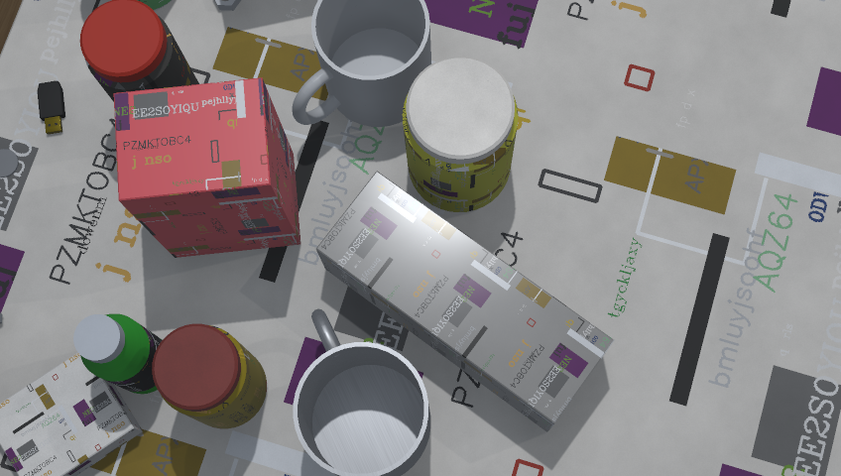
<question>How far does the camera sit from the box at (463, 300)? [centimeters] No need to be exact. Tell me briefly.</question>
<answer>About 85 centimeters from the camera.</answer>
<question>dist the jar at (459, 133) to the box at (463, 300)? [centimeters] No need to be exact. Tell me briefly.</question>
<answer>They're about 12 centimeters apart.</answer>
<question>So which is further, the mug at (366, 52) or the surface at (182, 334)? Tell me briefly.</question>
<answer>That's the mug at (366, 52).</answer>
